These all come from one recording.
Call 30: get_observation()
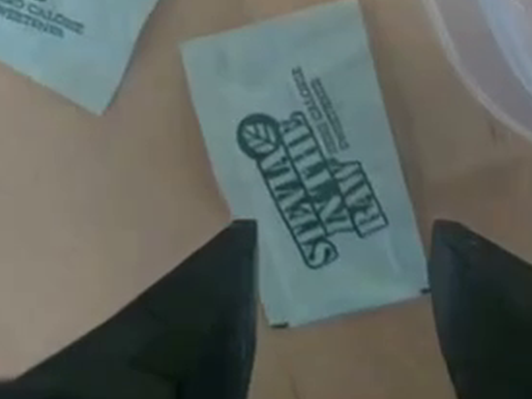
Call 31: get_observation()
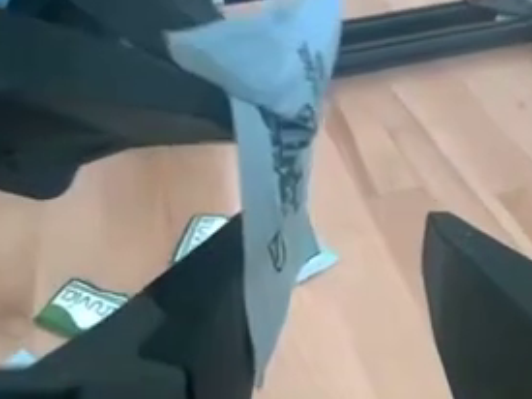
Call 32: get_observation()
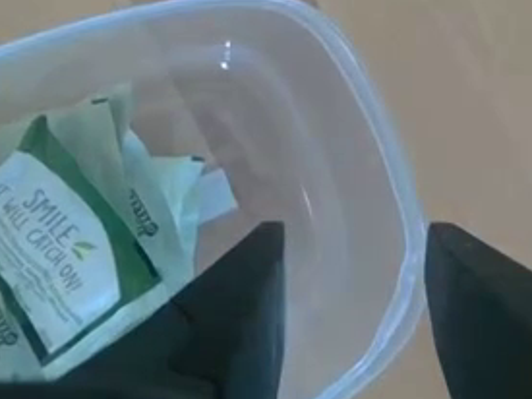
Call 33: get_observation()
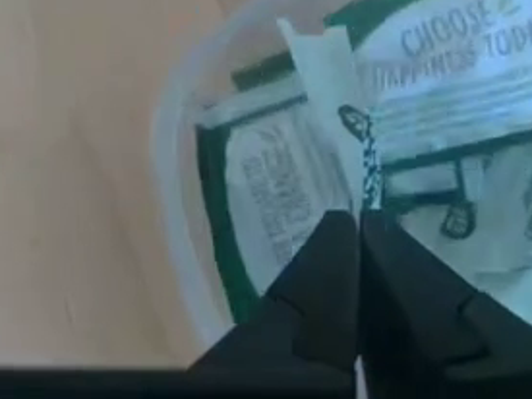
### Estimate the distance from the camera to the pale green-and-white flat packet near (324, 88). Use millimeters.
approximately 126 millimetres

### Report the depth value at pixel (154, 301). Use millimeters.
approximately 181 millimetres

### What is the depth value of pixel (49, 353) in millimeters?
approximately 188 millimetres

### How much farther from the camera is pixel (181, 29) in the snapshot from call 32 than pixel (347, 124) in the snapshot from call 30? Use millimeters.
59 millimetres

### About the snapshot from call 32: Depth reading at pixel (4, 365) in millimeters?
approximately 159 millimetres

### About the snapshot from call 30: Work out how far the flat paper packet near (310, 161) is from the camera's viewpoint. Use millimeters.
approximately 118 millimetres

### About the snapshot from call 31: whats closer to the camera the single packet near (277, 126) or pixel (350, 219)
the single packet near (277, 126)

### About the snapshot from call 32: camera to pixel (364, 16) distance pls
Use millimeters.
approximately 184 millimetres

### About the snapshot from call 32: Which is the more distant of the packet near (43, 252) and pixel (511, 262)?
the packet near (43, 252)

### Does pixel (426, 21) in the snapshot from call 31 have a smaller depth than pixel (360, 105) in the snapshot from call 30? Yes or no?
no

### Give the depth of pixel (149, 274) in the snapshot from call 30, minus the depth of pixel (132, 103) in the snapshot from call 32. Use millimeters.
-39 millimetres

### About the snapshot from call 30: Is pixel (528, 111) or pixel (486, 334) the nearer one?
pixel (486, 334)

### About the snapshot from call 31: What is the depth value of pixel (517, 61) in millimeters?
approximately 600 millimetres

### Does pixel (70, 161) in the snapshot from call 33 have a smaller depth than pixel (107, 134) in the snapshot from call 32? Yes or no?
no

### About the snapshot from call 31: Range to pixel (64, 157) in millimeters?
approximately 141 millimetres

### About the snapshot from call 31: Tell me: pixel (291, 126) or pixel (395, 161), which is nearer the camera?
pixel (291, 126)

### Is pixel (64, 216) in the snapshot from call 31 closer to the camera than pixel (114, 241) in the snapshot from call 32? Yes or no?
no

